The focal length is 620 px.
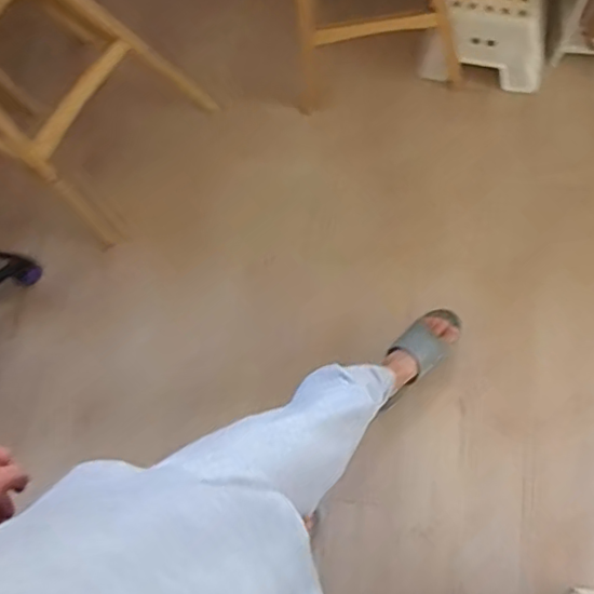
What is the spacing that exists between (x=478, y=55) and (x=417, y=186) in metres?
0.396

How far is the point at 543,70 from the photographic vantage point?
1.585 m

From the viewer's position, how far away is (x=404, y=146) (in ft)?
5.587

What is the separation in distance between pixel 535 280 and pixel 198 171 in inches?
38.38

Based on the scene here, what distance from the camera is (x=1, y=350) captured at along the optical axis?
1.793 m

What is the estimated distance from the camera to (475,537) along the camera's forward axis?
1465 millimetres

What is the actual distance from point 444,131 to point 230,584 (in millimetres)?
1433

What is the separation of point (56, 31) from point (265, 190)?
674 mm

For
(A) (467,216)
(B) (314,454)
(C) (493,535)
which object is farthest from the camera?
(A) (467,216)

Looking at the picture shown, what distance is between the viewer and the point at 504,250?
1.586 metres

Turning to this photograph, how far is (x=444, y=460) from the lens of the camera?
1543 mm

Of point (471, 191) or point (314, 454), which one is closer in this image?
point (314, 454)

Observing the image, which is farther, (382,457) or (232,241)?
(232,241)

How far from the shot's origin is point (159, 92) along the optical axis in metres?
1.731

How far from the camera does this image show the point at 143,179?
70.38 inches

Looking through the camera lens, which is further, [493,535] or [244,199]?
[244,199]

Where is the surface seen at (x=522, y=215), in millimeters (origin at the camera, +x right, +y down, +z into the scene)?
(610, -218, 1599)

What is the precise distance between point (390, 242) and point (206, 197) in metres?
0.535

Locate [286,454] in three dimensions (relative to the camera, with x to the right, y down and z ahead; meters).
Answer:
(-0.006, 0.192, 0.838)

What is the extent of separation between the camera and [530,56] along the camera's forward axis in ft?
4.997

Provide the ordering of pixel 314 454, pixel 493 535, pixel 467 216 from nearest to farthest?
pixel 314 454
pixel 493 535
pixel 467 216

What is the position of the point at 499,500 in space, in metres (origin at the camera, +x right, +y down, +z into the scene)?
(0.477, 0.468, 1.476)

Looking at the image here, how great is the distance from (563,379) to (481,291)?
0.972 ft
